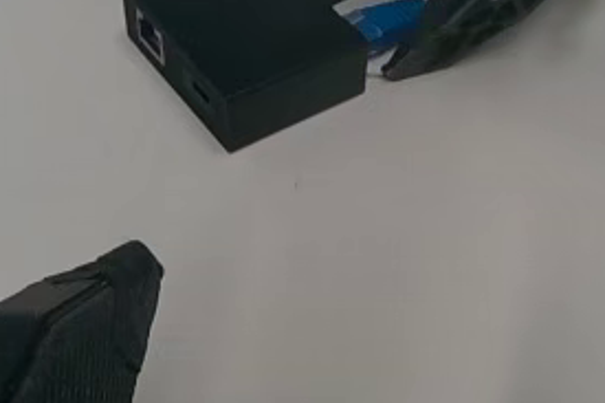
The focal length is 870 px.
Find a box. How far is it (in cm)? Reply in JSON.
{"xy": [245, 47], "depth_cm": 23.1}
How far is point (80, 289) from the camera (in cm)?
8.6
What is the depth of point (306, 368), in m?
0.192
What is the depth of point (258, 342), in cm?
19.5
